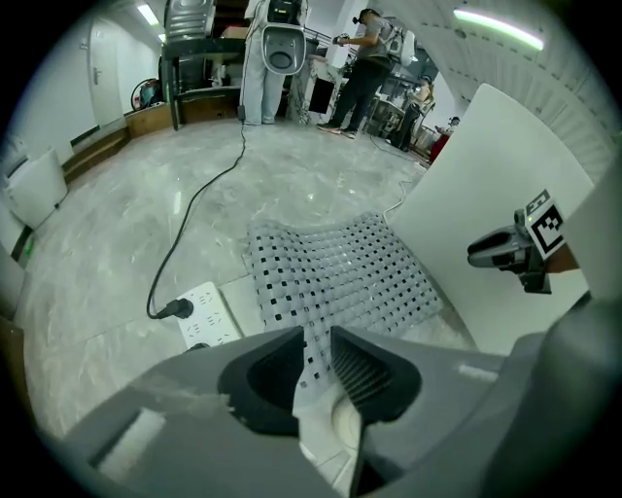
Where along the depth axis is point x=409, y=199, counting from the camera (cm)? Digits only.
42

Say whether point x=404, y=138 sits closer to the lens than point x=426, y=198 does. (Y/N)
N.

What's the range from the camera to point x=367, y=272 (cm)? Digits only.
35

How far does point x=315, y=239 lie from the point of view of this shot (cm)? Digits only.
39

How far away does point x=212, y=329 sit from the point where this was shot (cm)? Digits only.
19

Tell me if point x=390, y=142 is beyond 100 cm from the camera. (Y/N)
Y.

